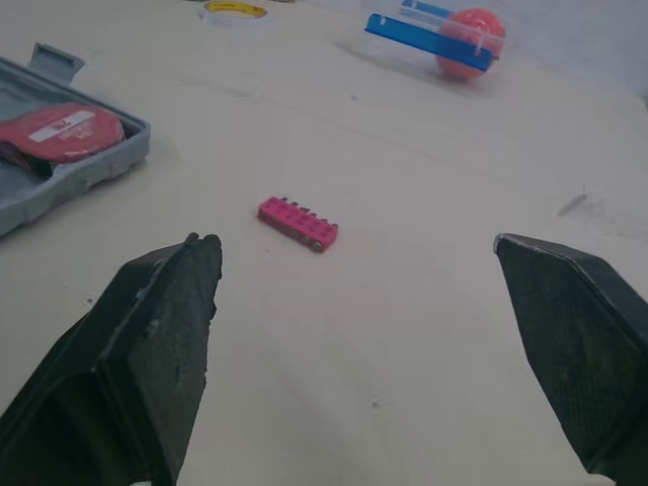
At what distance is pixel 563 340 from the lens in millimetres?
71

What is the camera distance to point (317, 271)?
20.6 centimetres

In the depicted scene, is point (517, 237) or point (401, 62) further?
point (401, 62)

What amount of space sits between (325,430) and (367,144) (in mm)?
237

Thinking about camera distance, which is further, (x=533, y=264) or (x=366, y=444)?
(x=366, y=444)

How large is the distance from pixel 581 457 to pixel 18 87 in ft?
1.155

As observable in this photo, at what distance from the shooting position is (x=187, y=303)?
0.075 meters

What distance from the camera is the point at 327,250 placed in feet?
0.719

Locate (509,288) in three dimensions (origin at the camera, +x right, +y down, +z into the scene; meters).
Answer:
(0.043, 0.011, 0.092)

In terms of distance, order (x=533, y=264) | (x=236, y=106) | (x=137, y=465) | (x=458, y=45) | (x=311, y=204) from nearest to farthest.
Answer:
(x=137, y=465), (x=533, y=264), (x=311, y=204), (x=236, y=106), (x=458, y=45)

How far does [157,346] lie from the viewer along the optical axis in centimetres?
6.1

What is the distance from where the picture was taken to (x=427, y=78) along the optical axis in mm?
485

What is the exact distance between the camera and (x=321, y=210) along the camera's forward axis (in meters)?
0.245

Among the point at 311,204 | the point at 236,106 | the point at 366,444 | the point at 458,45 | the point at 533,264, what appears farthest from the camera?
the point at 458,45

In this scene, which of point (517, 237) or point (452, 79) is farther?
point (452, 79)

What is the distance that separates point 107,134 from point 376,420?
20.9 centimetres

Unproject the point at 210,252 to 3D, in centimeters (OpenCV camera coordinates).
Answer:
(-2.7, 0.3, 9.4)

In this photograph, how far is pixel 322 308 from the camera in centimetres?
18.8

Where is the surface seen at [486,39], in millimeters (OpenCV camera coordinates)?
(181, -226, 441)

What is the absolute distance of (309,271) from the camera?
8.06 inches

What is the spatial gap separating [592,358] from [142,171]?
0.803 feet
